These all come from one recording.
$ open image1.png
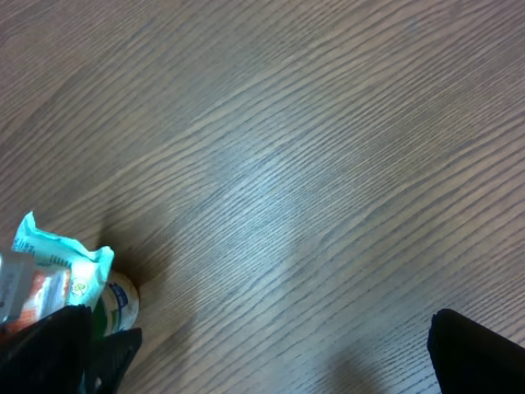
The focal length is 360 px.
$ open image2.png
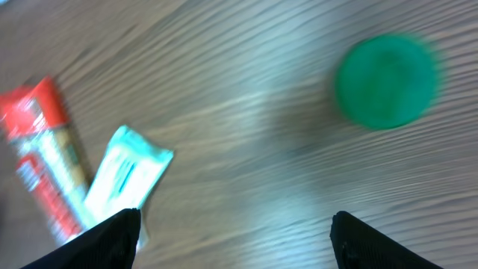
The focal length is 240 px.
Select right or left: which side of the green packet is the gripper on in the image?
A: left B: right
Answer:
B
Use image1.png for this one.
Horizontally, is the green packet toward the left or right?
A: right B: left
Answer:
B
